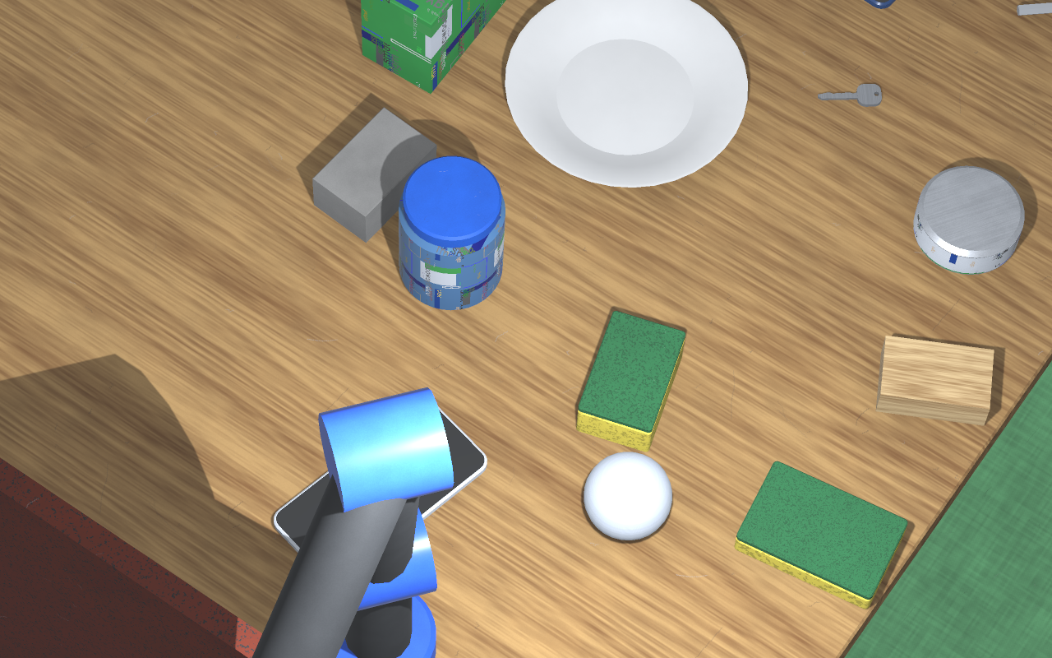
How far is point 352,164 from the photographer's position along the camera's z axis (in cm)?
248.1

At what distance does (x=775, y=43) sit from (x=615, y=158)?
0.18 m

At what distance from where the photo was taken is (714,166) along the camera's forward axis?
8.334 feet

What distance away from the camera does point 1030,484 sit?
10.849 feet

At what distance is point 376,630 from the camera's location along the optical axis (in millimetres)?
2233

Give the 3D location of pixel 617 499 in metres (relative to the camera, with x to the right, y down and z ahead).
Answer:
(0.068, 0.127, 2.327)

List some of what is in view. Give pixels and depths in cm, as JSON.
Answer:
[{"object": "box", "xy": [371, 174], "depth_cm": 247.7}, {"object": "sponge", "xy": [820, 535], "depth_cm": 235.8}]

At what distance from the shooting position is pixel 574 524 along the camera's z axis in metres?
2.38

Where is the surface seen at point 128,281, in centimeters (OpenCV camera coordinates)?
(-31.3, -3.7, 247.2)

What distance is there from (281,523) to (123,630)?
15.7 centimetres

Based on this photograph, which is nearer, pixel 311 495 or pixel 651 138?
pixel 311 495

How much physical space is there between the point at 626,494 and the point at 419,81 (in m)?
0.43

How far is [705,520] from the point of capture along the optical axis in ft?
7.83

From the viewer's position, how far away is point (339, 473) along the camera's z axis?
75.86 inches

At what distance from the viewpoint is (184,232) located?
2495 mm

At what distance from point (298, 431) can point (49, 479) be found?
0.19 meters

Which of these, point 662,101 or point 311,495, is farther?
point 662,101

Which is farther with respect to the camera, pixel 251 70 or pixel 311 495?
pixel 251 70
